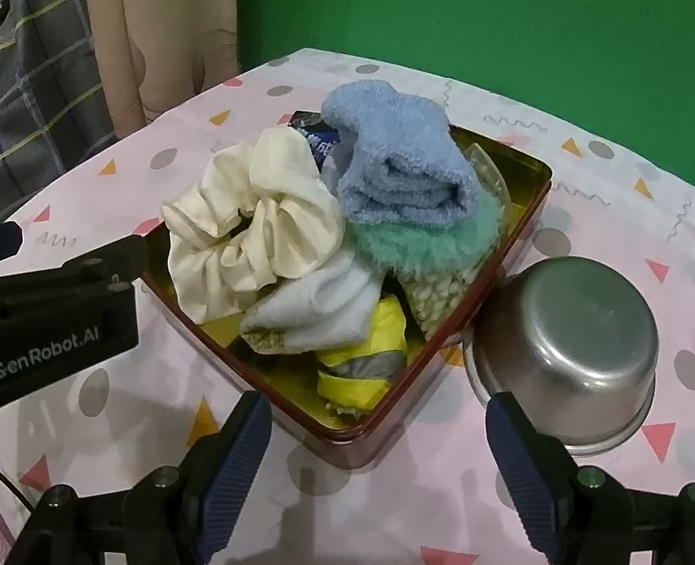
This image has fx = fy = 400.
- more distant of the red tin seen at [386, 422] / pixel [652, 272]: Pixel [652, 272]
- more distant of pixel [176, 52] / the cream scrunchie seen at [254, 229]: Pixel [176, 52]
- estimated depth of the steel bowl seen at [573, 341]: 17.3 centimetres
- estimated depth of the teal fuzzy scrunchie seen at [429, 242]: 17.1 centimetres
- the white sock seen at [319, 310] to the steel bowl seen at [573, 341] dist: 12.4 centimetres
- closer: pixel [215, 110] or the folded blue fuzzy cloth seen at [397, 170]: The folded blue fuzzy cloth seen at [397, 170]
